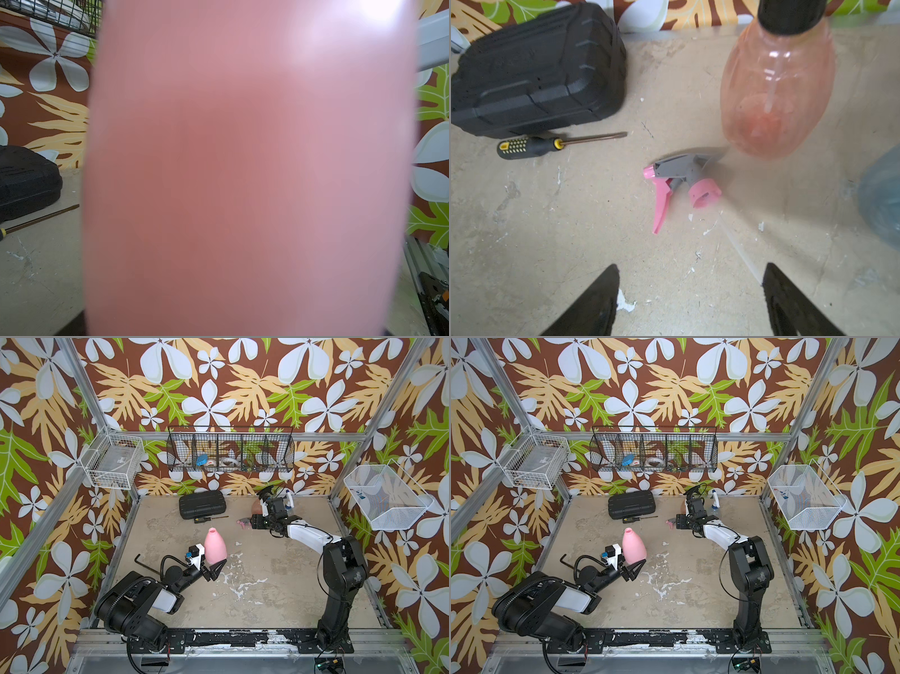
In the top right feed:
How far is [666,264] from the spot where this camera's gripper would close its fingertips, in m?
0.114

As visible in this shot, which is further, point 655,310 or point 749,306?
point 655,310

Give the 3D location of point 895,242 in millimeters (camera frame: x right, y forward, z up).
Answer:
(177, 138, -56)

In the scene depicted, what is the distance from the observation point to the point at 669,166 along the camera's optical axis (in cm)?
21.0

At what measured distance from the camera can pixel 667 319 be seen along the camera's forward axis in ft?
0.606

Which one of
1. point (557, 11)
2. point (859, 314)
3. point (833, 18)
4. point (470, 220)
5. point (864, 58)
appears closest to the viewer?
point (859, 314)

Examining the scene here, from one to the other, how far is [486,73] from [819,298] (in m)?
0.448

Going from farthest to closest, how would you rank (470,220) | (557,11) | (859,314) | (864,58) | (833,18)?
(470,220), (557,11), (833,18), (864,58), (859,314)

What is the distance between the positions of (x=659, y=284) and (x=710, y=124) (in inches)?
6.82

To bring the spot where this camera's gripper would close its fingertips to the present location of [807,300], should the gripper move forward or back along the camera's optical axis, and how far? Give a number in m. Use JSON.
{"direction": "back", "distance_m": 0.029}

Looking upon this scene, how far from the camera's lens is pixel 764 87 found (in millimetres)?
116

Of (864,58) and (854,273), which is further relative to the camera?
(864,58)

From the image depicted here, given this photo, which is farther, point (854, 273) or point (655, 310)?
point (655, 310)

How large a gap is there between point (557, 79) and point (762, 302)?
0.985 feet

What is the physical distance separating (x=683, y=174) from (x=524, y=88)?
212mm

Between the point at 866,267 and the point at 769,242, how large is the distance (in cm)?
7.6

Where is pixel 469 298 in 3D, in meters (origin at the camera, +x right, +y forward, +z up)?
(-0.266, 0.267, -0.158)

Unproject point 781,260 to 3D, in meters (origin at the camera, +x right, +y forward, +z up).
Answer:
(0.098, 0.167, -0.079)

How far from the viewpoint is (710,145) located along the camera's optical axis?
0.716 ft

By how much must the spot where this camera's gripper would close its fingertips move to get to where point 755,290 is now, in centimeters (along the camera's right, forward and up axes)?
(6.6, 7.2, -5.5)

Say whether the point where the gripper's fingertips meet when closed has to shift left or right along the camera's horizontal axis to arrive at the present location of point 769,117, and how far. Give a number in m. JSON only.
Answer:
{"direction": "right", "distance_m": 0.060}

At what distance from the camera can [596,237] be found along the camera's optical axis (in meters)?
0.233

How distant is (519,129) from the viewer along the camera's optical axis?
0.937ft

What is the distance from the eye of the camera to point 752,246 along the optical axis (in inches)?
6.99

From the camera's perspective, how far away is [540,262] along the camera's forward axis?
0.248 metres

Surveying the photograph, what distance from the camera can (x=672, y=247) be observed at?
0.661ft

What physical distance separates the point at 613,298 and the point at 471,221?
34.6 cm
